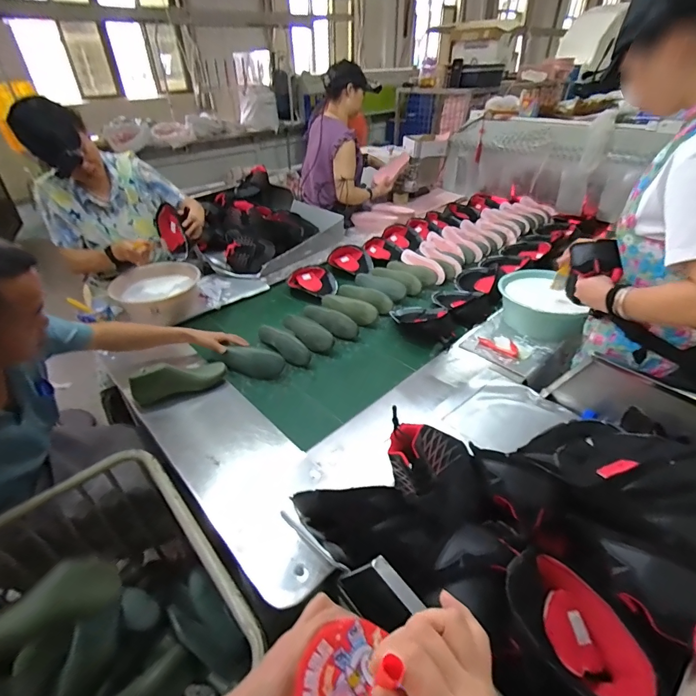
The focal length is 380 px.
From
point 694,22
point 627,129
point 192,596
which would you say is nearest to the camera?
point 694,22

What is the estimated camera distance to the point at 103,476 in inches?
36.72

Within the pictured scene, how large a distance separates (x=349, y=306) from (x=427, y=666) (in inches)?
48.88

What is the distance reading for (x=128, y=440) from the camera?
1155 millimetres

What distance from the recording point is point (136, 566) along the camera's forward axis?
1.04 meters

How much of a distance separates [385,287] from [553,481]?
1.08 m

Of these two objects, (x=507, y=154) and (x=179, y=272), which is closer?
(x=179, y=272)

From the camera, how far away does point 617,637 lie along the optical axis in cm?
49.7

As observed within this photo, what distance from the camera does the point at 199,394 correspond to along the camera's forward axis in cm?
111.6

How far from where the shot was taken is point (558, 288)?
1254mm

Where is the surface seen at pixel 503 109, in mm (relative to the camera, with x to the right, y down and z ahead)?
(896, -1384, 2209)

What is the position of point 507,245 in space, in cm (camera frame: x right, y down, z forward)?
(77.3, -50.1, 186.3)

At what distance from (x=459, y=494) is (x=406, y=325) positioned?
74.2 centimetres

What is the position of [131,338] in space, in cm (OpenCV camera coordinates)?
(-67.6, -3.4, 117.5)

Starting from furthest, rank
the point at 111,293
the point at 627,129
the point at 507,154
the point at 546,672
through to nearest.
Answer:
the point at 507,154
the point at 627,129
the point at 111,293
the point at 546,672

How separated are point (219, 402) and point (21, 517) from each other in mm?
493

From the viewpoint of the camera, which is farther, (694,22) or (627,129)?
(627,129)

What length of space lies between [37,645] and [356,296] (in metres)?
1.33

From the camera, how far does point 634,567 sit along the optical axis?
449mm

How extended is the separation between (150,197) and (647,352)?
1.65 meters

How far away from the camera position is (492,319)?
4.571 feet

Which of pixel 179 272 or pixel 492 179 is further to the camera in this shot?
pixel 492 179

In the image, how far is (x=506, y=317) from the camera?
1337 millimetres
